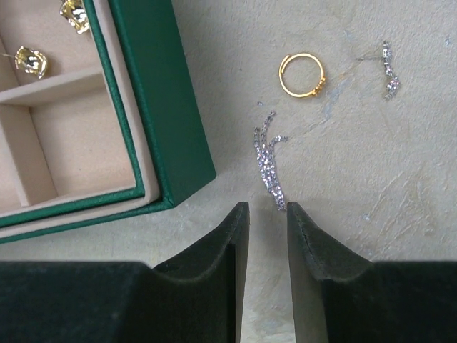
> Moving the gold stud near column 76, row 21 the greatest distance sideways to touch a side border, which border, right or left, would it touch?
Right
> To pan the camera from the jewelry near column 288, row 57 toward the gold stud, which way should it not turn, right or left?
Right
